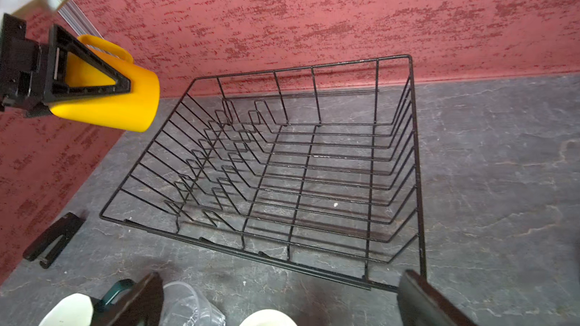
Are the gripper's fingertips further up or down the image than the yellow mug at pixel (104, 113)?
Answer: down
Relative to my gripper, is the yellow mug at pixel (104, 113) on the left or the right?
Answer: left
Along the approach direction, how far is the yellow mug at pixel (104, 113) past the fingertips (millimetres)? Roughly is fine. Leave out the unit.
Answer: 210
